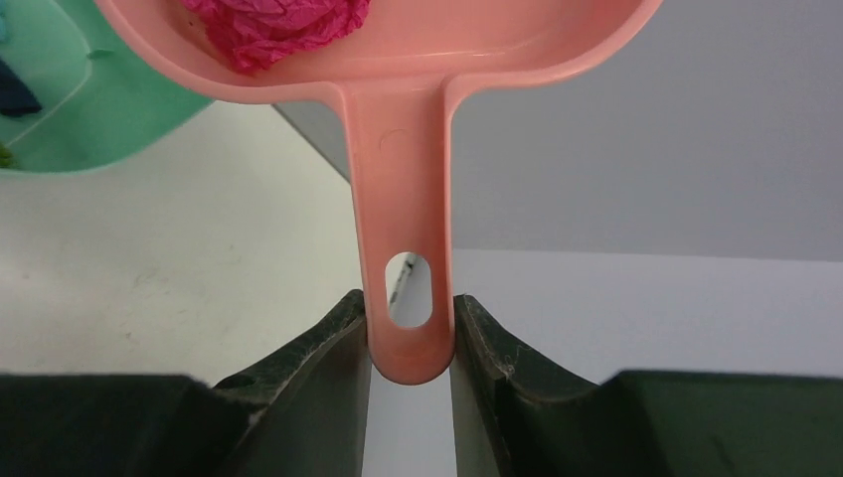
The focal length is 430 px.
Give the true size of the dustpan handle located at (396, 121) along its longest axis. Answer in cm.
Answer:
8.8 cm
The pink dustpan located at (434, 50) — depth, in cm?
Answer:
12.8 cm
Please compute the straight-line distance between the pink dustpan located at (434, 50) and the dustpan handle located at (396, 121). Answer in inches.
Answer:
1.2 in
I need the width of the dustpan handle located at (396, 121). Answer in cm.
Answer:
2.5 cm
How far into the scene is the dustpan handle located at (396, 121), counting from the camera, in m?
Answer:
0.113 m
